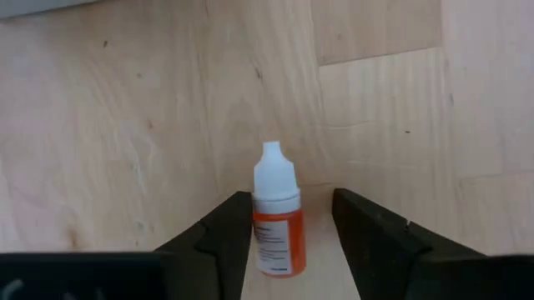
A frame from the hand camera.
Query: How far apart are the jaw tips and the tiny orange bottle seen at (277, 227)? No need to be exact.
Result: It measures 1 inch.
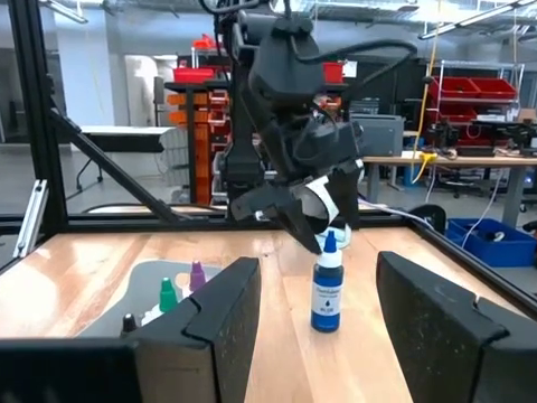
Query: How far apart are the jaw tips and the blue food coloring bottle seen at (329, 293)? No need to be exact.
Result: It measures 12 inches.
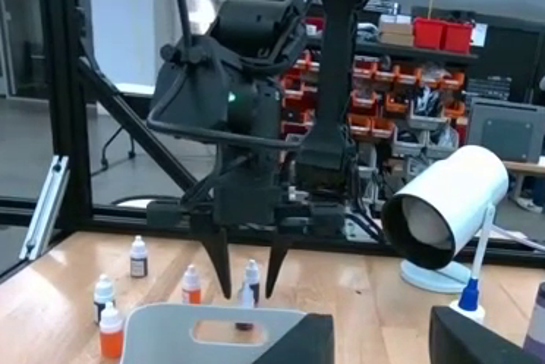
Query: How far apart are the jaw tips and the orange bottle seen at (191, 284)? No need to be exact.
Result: It measures 16 inches.
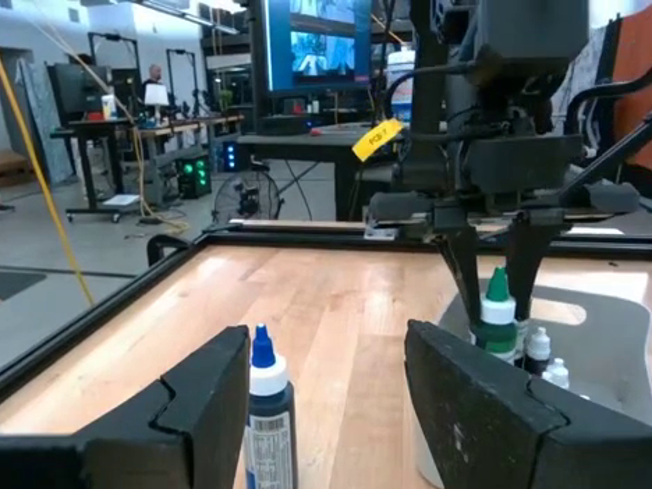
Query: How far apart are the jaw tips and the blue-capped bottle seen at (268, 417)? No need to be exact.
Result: It measures 7 inches.
